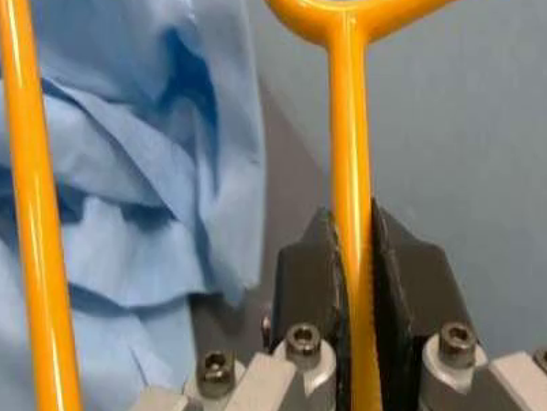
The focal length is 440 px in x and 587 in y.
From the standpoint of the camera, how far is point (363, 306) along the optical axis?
119mm

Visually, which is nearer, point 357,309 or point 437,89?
point 357,309

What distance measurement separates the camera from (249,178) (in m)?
0.343

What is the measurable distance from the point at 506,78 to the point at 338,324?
20.87 inches

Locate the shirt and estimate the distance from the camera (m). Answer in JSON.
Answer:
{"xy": [131, 237], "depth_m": 0.339}

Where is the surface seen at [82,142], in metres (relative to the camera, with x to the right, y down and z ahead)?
(-0.127, -0.031, 0.310)

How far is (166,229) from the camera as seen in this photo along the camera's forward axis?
355 millimetres

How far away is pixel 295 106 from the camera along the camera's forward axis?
702 mm

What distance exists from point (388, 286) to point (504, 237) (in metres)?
0.516

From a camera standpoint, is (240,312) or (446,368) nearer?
(446,368)

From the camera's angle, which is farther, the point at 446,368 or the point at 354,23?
the point at 354,23

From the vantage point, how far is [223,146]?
13.61 inches

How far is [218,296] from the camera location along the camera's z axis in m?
0.377

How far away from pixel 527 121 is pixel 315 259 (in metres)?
0.512

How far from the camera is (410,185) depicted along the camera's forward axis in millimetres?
609

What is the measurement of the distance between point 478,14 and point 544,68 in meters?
0.094

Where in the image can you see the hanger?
(349, 159)

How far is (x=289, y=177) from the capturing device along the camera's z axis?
0.593m

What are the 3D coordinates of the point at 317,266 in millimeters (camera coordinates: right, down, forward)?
(11, 11, 110)
